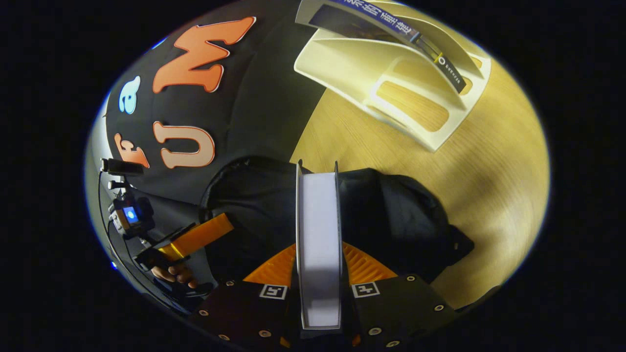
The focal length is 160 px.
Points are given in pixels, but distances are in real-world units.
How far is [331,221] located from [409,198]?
11.0 cm

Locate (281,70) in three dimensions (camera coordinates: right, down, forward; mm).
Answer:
(-108, -417, 388)

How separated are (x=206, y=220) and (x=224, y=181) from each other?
0.062 metres

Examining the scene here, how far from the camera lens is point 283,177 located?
0.210m

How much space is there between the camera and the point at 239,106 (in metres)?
0.460

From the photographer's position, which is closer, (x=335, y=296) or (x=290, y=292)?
(x=290, y=292)

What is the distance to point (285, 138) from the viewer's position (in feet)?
2.213

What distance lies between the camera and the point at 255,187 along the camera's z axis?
0.640 ft

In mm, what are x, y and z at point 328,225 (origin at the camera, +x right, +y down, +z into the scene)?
(12, 41, 122)

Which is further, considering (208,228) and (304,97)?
(304,97)

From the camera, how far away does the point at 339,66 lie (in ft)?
0.743

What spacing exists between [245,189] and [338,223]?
12.9 centimetres

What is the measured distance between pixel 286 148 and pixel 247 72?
17.54 inches

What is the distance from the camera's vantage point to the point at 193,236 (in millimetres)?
131

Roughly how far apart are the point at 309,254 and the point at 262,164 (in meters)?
0.141

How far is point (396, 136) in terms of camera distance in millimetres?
225

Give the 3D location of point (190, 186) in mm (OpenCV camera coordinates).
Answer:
(-709, 33, 691)

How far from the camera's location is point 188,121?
1.334 feet

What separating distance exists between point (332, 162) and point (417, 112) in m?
0.268

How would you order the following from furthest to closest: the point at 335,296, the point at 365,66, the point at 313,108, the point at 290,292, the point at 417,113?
the point at 313,108, the point at 365,66, the point at 417,113, the point at 335,296, the point at 290,292

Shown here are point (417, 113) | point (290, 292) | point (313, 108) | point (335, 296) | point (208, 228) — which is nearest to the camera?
point (290, 292)

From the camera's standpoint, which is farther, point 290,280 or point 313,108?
point 313,108

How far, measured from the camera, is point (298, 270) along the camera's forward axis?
9.5 cm
